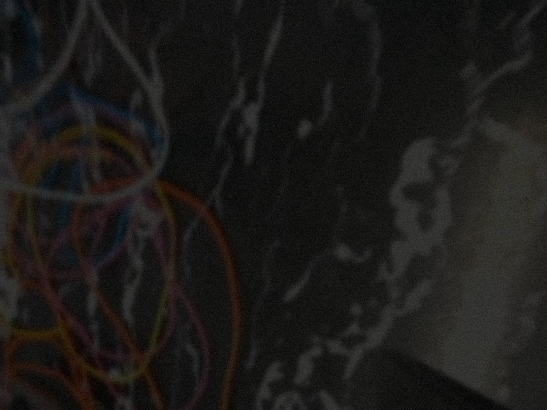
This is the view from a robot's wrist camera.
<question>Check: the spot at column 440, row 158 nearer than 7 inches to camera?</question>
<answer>Nope.</answer>
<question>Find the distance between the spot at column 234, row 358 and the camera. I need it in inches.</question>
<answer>14.3</answer>
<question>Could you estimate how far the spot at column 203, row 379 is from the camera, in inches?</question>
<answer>15.0</answer>
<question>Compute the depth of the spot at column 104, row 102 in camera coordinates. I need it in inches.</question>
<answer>16.2</answer>
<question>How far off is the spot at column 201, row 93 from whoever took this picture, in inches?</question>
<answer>14.5</answer>
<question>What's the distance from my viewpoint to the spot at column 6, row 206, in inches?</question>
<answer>19.1</answer>
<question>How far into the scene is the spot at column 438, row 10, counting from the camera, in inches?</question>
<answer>11.5</answer>
